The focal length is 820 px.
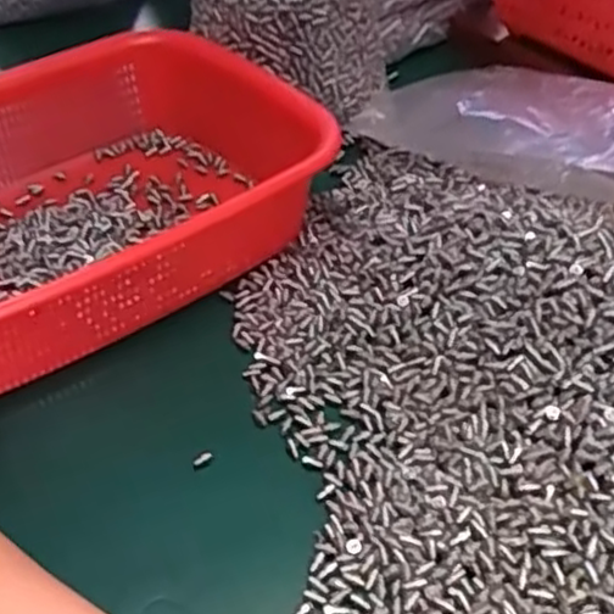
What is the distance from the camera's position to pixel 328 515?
0.369 m

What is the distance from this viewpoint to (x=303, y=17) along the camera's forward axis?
54.4 centimetres

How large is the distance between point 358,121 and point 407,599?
1.156ft

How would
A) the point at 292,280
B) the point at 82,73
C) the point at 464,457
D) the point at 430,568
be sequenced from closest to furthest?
the point at 430,568
the point at 464,457
the point at 292,280
the point at 82,73

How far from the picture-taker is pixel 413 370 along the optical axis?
42.9 centimetres

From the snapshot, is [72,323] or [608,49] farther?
[608,49]

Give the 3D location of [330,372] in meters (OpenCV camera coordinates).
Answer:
(0.012, 0.035, 0.434)

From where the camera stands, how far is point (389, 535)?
14.06 inches

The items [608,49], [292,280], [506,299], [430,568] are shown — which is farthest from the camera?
[608,49]

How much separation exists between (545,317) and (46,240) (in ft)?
0.925

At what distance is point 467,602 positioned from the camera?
33.9 cm

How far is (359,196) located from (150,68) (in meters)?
0.163

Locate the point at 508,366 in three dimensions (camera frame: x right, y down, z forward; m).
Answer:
(0.096, 0.030, 0.413)

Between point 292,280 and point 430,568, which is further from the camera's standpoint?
point 292,280

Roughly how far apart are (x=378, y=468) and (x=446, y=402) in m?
0.051

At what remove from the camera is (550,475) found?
36.9 centimetres

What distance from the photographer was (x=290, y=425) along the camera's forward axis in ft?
1.339

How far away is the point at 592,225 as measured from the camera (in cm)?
45.2

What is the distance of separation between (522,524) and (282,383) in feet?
0.443

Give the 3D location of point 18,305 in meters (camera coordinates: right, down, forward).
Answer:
(-0.129, -0.001, 0.358)

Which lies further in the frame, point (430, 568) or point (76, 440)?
point (76, 440)

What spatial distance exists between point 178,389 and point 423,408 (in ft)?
0.409

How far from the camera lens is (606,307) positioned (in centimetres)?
41.0
